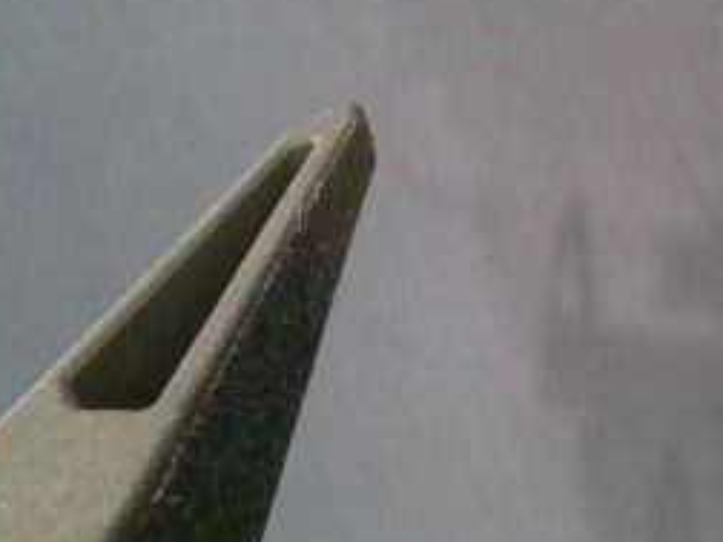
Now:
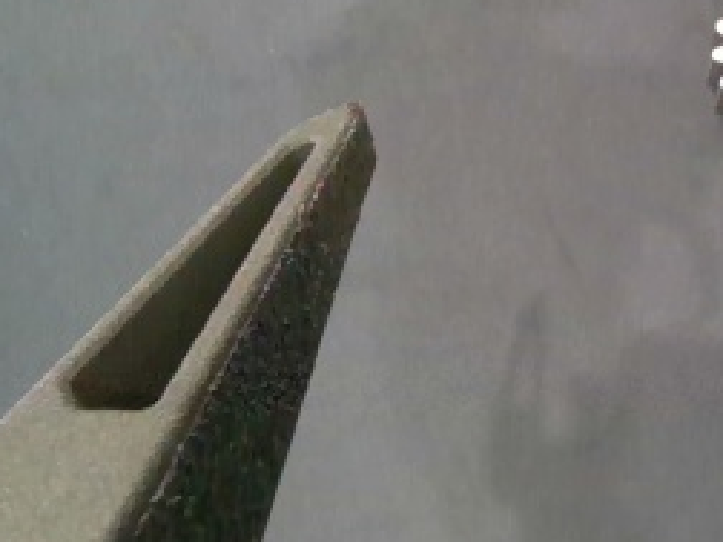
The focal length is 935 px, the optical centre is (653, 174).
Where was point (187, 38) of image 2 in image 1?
out of view
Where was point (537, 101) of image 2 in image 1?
[661, 5]
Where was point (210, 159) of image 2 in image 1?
[293, 75]
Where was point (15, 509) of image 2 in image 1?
on the gripper
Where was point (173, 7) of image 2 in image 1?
out of view
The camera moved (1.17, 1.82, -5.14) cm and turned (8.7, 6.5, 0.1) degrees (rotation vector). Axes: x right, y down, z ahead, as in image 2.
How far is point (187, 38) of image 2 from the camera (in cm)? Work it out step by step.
In image 1: out of view, so can't triangulate
Depth by eye: about 33.7 cm
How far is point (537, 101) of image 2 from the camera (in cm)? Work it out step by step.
In image 1: (661, 5)
Lens distortion: small
Corrected for the turn = (661, 5) rotated by (-8.7, -6.5, -0.1) degrees = (555, 148)
Parallax in y = 148 - 101 = 47 px
Pixels from centre = 148 - 174 = -26 px
Depth = (focal length * move down - pixels from centre * move ahead) / parallax = (935 * 1.82 - (-26) * (-5.14)) / 47 = (1701.7 - 133.64) / 47 = 1568.06 / 47 = 33.4 cm
